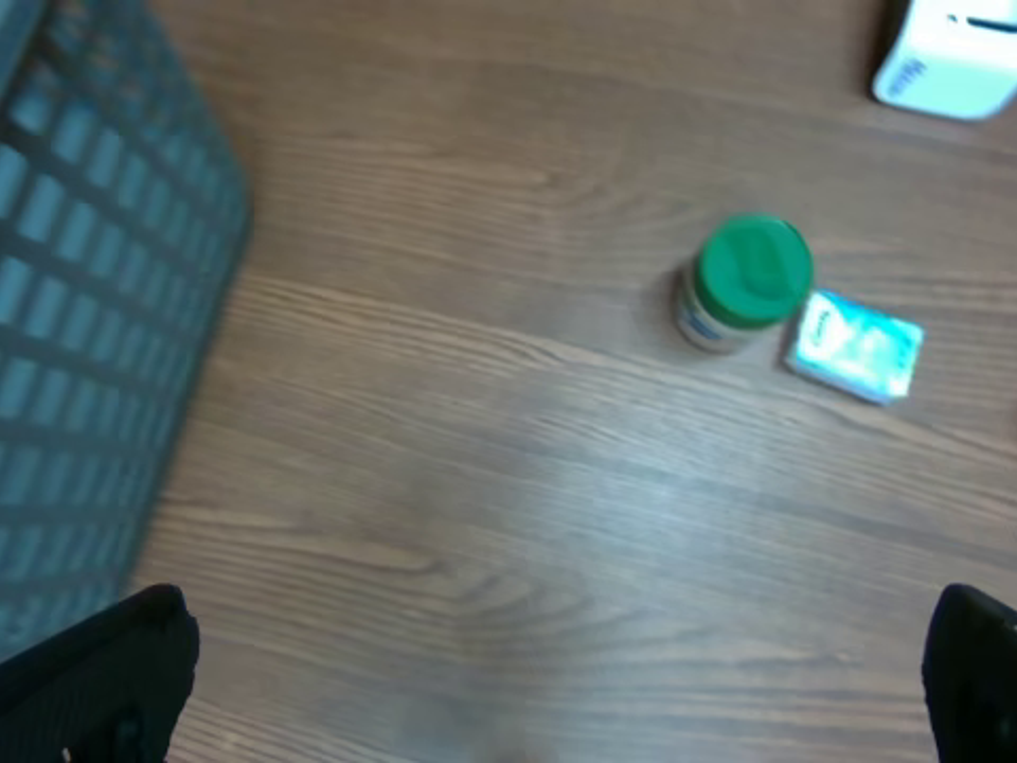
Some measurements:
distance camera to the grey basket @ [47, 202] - 28 centimetres
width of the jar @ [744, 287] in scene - 6 centimetres
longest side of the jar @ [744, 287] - 10 centimetres
